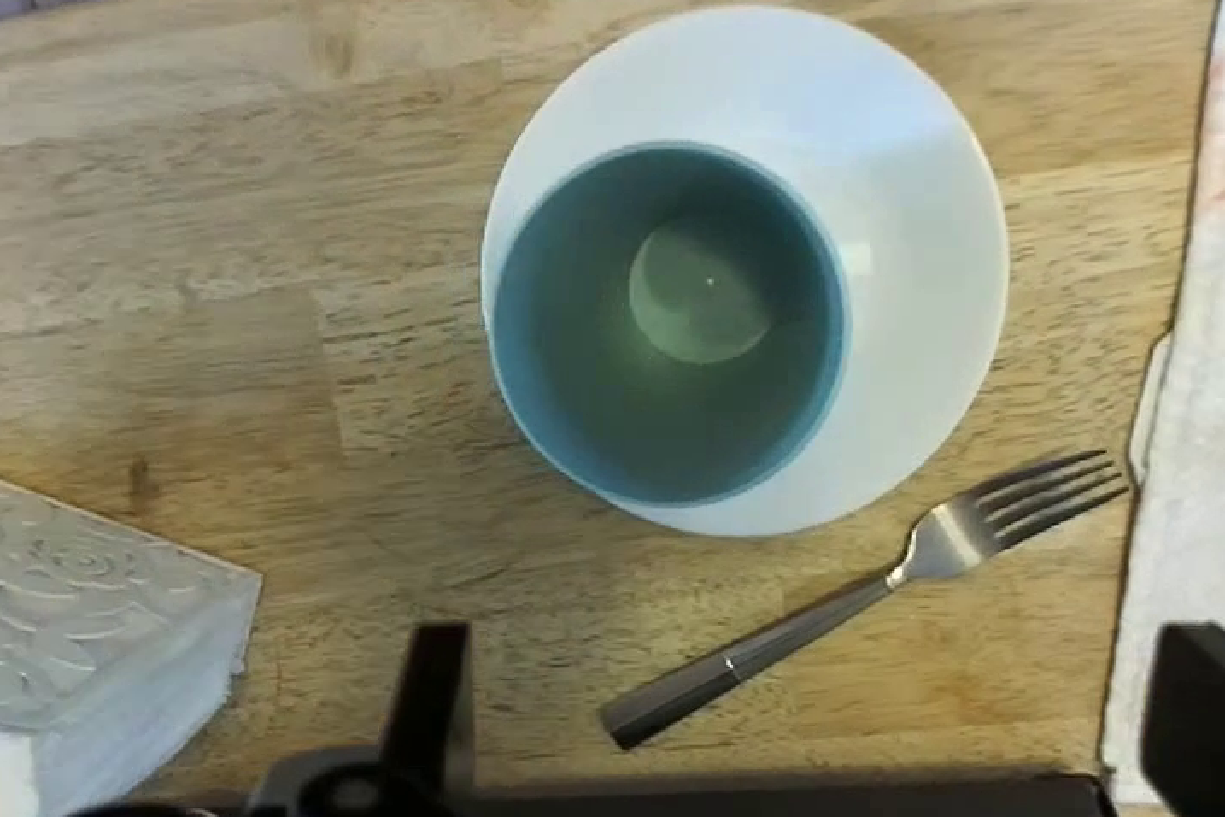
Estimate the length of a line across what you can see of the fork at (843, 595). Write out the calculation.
Actual size ≈ 20.6 cm
Edges: (601, 721), (1111, 457)
Size in the image = √((1111 − 601)² + (721 − 457)²) = 574 px
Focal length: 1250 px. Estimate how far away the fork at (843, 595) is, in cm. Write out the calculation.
Depth = focal length × actual size ÷ size in the image = 1250 × 20.6 ÷ 574 = 44.9 cm
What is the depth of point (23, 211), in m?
0.465
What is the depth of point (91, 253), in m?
0.465
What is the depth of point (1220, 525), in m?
0.422
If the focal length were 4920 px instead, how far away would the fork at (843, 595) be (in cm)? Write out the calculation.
Depth = focal length × actual size ÷ size in the image = 4920 × 20.6 ÷ 574 = 176.6 cm
